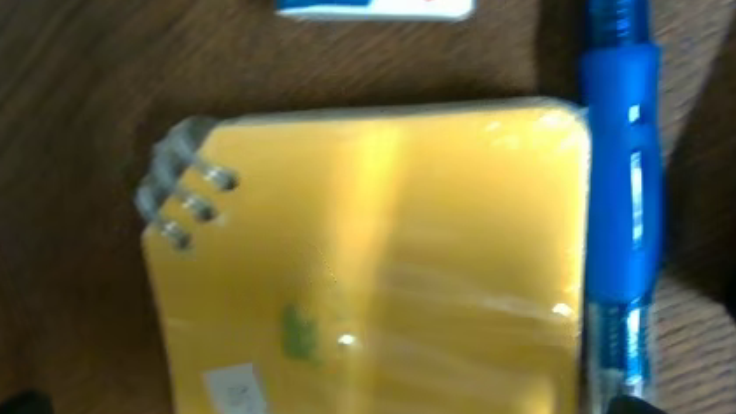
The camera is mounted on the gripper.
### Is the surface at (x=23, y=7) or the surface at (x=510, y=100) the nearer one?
surface at (x=510, y=100)

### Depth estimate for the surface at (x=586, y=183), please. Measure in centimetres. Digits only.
8.9

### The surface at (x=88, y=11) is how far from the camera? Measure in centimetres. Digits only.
11.3

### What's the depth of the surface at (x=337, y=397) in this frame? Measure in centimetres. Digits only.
11.0

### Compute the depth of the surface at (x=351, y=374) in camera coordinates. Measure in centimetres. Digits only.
10.8

